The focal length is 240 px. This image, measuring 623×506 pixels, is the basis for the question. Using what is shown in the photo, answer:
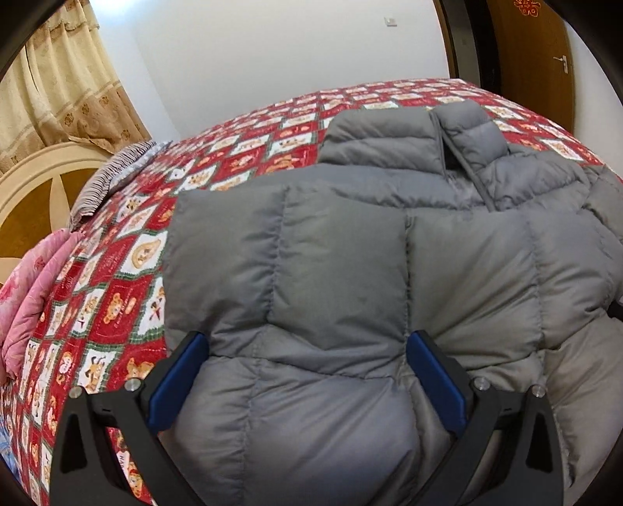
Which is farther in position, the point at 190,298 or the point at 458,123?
the point at 458,123

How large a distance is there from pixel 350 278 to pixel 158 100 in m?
2.355

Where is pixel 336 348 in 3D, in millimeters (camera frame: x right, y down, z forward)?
(13, 34, 93)

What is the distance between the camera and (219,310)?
9.9cm

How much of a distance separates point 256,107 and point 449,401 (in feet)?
6.832

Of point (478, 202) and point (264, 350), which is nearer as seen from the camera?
point (264, 350)

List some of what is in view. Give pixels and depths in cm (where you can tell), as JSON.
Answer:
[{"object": "grey puffer jacket", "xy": [351, 273], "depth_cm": 10.3}, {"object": "striped pillow", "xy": [113, 174], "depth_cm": 79.0}, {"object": "pink blanket", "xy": [26, 285]}, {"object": "cream headboard", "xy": [34, 182]}]

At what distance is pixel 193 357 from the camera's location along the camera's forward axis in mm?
89

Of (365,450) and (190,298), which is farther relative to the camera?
(190,298)

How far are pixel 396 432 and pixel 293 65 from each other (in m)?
2.030

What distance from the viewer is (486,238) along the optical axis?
100 mm

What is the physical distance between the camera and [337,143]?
0.651ft

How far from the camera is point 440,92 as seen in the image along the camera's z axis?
45.5cm

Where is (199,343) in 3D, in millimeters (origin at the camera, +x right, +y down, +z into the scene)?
(-47, 35, 95)

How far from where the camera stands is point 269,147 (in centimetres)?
38.7

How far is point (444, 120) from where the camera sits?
0.155 metres

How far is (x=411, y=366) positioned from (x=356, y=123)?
0.198 m

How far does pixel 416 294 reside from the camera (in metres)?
0.103
